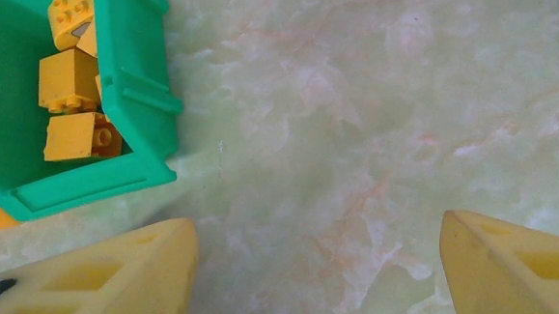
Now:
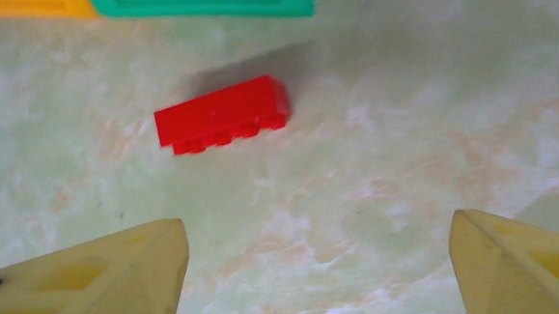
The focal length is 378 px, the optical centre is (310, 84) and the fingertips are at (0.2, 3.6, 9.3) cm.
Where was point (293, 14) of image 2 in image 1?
[162, 182]
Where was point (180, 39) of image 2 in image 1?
[94, 215]
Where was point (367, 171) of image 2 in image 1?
[251, 286]
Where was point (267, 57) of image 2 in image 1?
[160, 212]
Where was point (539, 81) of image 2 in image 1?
[356, 177]
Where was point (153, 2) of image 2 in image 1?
[59, 201]
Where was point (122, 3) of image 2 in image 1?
[35, 210]
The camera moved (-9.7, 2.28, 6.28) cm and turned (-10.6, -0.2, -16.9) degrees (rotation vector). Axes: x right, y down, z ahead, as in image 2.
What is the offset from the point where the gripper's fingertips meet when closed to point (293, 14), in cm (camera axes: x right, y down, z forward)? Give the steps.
Same point in image 1: (162, 182)
Lens distortion: small
Without the rotation = (162, 182) rotated by (10.6, 0.2, 16.9) degrees = (155, 65)
Disparity in x = 155 - 293 = -138 px
Pixels from centre = 155 - 310 = -155 px
Depth = (focal length · move right - pixels from centre · move ahead) / disparity = (378 · (-9.7) - (-155) · 6.28) / (-138) = (-3666.6 - (-973.4)) / (-138) = -2693.2 / (-138) = 19.5 cm
Right of the camera = (x - centre x) · depth / focal length = (293 - 310) · 19.5 / 378 = -0.9 cm
Down from the camera = (y - centre y) · depth / focal length = (14 - 84) · 19.5 / 378 = -3.6 cm
From the fingertips = (right, down, depth) - fingertips = (-0.9, -3.6, 19.5) - (0.2, 3.6, 9.3) = (-1.1, -7.2, 10.2) cm
Between the fingers? no
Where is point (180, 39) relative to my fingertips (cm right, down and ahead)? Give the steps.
Same point in image 1: (94, 215)
Lens distortion: small
Without the rotation = (94, 215) rotated by (10.6, 0.2, 16.9) degrees = (84, 77)
Disparity in x = 84 - 180 = -96 px
Pixels from centre = 84 - 310 = -226 px
Depth = (focal length · move right - pixels from centre · move ahead) / disparity = (378 · (-9.7) - (-226) · 6.28) / (-96) = (-3666.6 - (-1419.28)) / (-96) = -2247.32 / (-96) = 23.4 cm
Right of the camera = (x - centre x) · depth / focal length = (180 - 310) · 23.4 / 378 = -8.0 cm
Down from the camera = (y - centre y) · depth / focal length = (39 - 84) · 23.4 / 378 = -2.8 cm
From the fingertips = (right, down, depth) - fingertips = (-8.0, -2.8, 23.4) - (0.2, 3.6, 9.3) = (-8.2, -6.4, 14.1) cm
Between the fingers? no
